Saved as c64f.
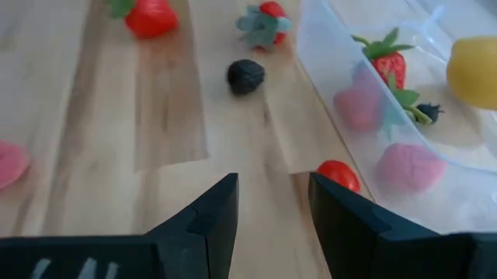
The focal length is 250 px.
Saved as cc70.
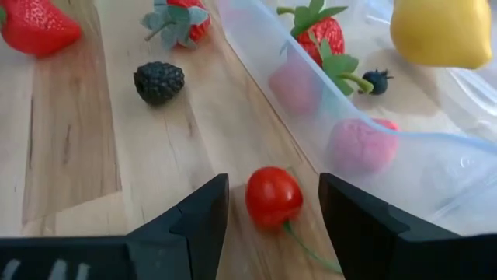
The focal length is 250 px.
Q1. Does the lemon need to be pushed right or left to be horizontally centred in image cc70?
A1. left

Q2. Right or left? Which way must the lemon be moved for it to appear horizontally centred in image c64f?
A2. left

